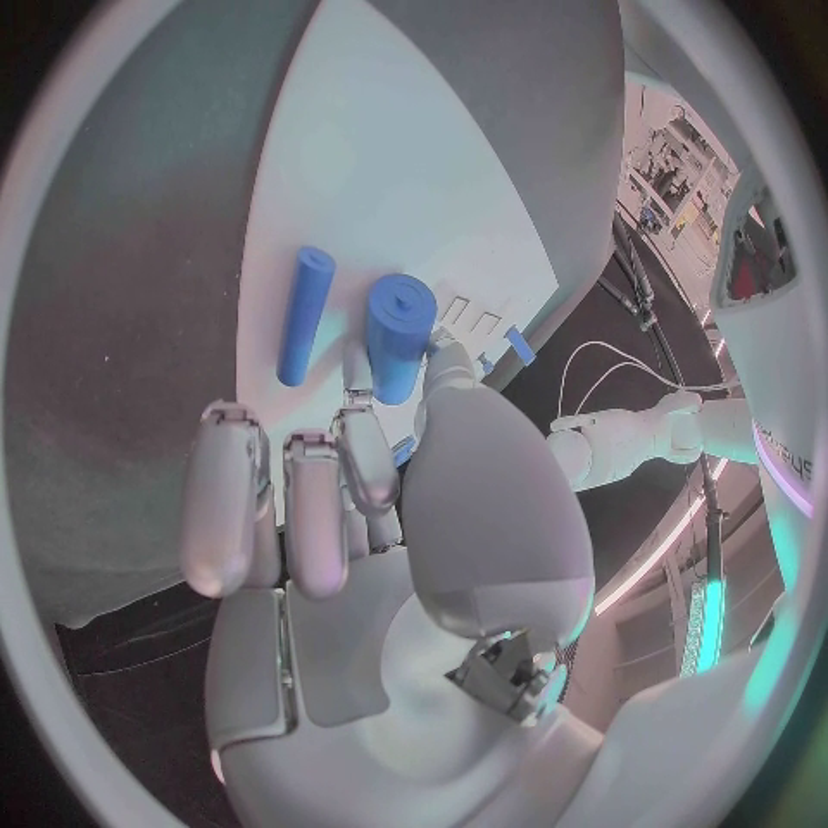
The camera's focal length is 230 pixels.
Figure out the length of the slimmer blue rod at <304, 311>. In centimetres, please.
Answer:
4.9 cm
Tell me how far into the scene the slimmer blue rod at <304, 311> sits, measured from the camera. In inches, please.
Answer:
3.0 in
